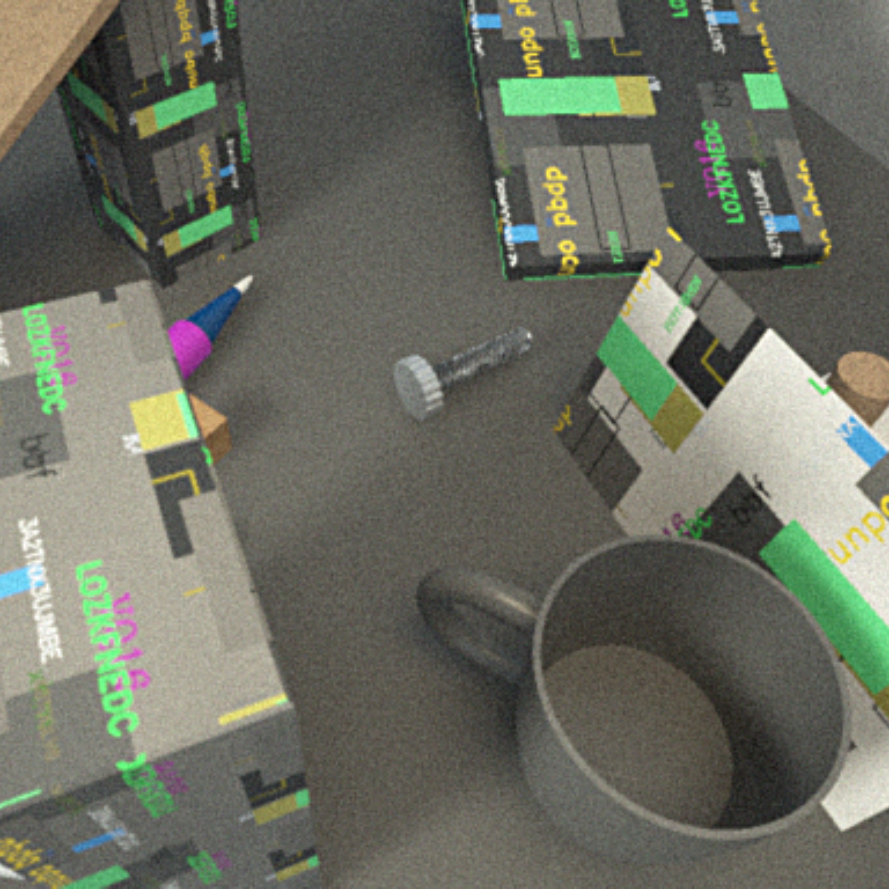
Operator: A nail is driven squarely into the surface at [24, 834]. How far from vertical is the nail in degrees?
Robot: 90
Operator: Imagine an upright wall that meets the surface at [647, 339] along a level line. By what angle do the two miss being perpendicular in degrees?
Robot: 77
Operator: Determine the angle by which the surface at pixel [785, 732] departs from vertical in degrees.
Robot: 5
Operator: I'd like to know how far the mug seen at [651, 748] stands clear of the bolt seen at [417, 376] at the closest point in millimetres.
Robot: 83
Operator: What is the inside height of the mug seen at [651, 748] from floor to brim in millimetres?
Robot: 56
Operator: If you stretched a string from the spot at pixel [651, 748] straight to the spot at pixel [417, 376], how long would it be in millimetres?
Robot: 146
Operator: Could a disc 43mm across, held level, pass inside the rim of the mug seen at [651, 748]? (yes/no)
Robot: yes
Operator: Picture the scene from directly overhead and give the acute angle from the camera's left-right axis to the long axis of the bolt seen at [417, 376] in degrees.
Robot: 34
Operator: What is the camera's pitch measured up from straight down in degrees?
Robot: 37
